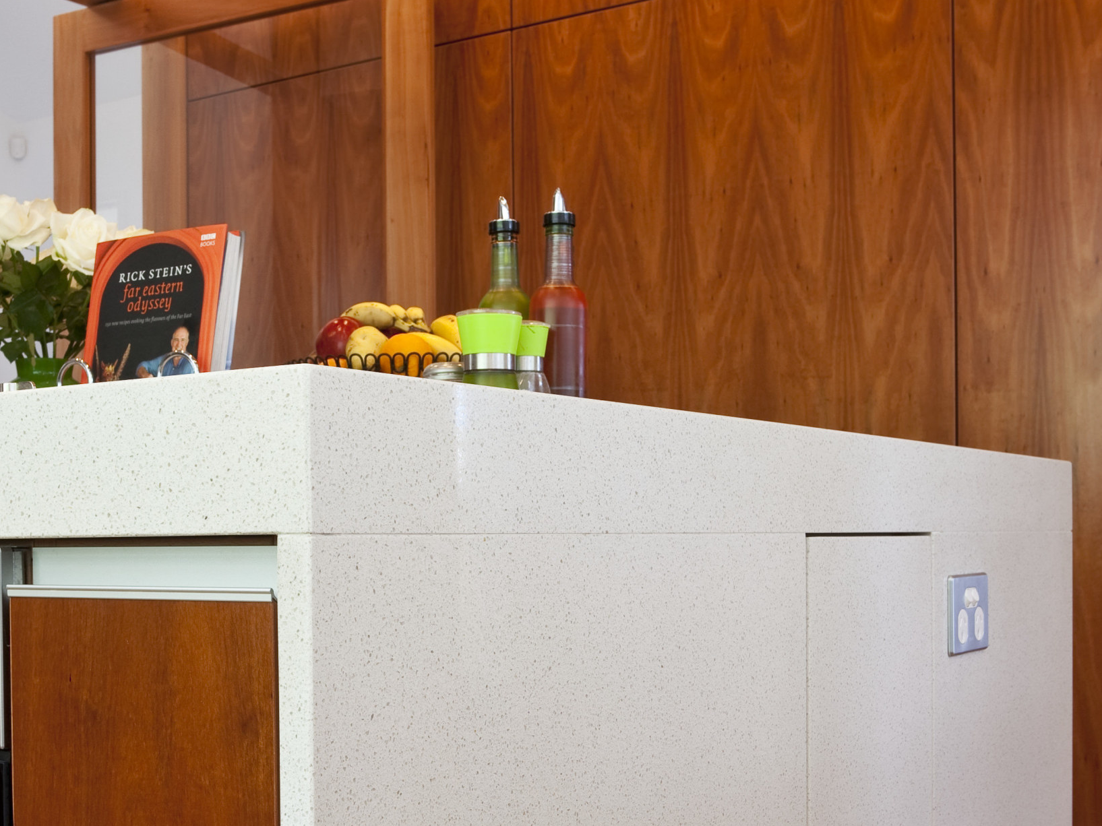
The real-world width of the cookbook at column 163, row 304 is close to 0.22m.
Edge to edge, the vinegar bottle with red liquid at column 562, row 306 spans 0.08m.
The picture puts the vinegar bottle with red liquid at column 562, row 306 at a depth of 2.86m.
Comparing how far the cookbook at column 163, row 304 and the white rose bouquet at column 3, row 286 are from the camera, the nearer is the cookbook.
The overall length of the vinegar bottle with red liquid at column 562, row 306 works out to 0.30m.
